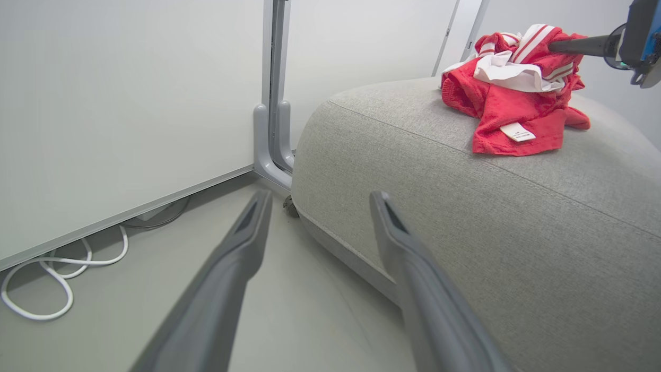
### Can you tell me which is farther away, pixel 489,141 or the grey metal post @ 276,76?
the grey metal post @ 276,76

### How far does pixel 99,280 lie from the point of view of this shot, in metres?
0.451 m

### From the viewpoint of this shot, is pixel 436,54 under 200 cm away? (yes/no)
yes

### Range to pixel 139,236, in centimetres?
54.3 cm

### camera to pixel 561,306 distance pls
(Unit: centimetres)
25.3 cm

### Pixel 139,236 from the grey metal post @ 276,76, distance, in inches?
18.7 in

